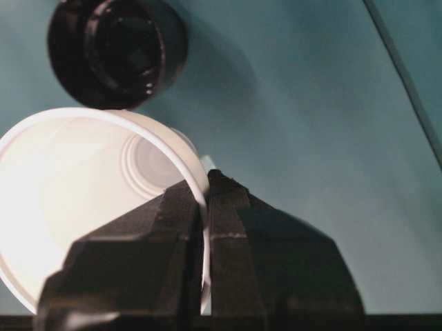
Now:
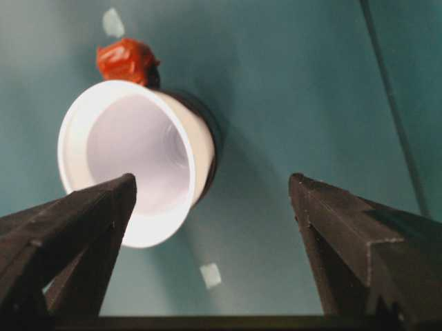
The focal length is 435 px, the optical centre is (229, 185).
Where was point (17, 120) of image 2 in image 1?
[14, 56]
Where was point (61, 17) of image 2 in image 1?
out of view
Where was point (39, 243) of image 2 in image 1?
on the gripper
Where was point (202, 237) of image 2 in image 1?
[192, 134]
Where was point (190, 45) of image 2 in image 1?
out of view
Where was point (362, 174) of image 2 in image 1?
[331, 46]
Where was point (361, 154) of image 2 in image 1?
[327, 26]
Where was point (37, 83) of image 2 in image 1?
[21, 17]
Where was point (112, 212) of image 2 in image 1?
on the gripper
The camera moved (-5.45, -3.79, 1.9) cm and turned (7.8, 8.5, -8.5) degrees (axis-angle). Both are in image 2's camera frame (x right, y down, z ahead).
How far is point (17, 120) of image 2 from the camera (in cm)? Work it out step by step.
In image 1: (14, 56)
Lens distortion: too large to triangulate
Depth by eye ~ 29.6 cm
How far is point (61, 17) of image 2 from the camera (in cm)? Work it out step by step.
In image 1: out of view, so can't triangulate
Depth by eye ~ 28.0 cm
